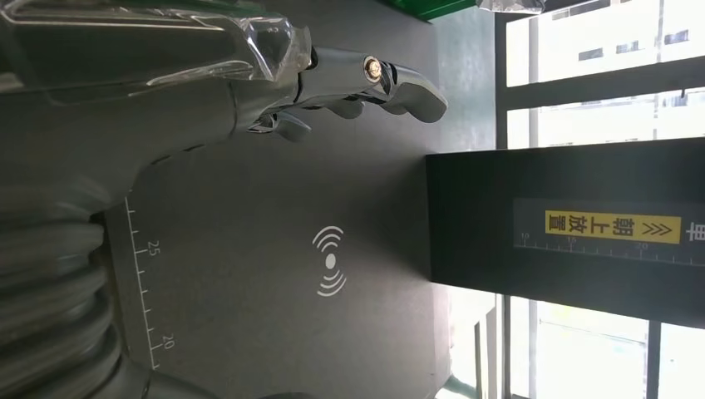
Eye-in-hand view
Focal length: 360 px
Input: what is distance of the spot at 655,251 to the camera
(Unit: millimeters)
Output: Approximately 274 mm.
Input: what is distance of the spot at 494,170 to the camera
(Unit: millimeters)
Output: Approximately 351 mm.
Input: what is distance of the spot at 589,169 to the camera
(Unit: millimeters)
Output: Approximately 298 mm.
